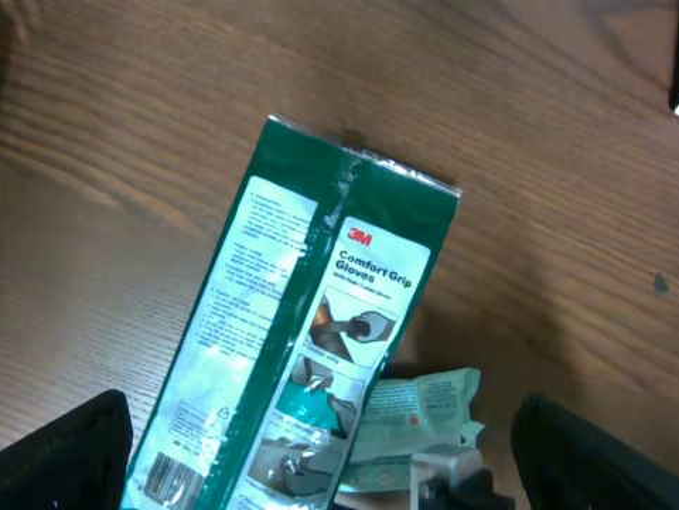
For point (449, 91) and point (423, 465), whose distance to the camera is larger?

Point (449, 91) is further.

More than 100 mm between the camera and point (378, 119)?

yes

In this picture, how far from the camera is point (152, 298), in mm?

Point (152, 298) sits about 309 mm away.

Less than 680 mm from the camera: is that where point (409, 390) is?

yes

Point (539, 240): less than 200 mm from camera?

no

What's the range from the camera to point (303, 381), in mm?

298 mm.

